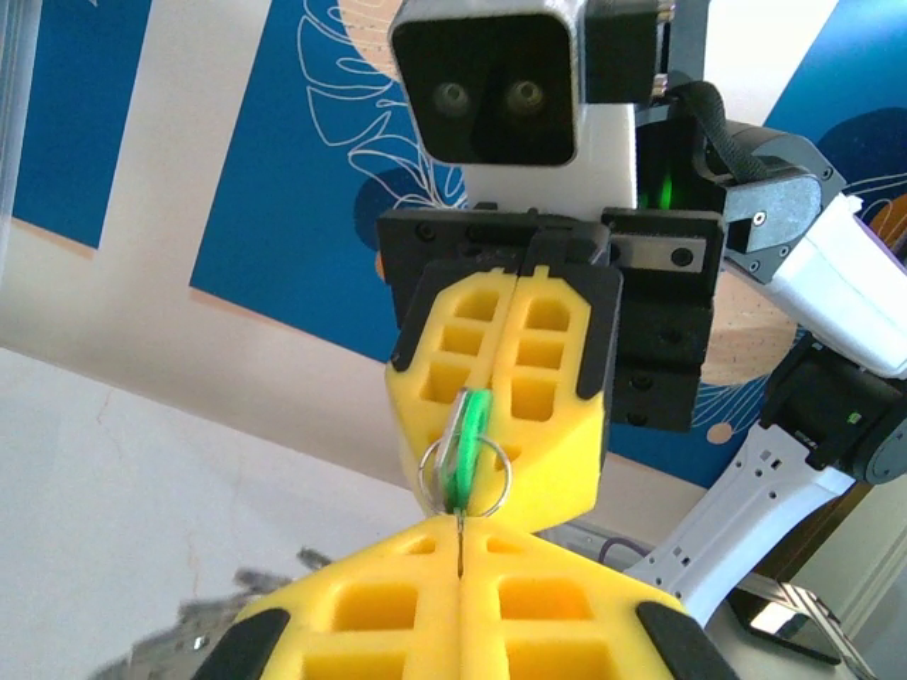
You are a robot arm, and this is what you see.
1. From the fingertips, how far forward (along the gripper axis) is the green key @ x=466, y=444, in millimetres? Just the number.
17
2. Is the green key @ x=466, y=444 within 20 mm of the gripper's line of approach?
Yes
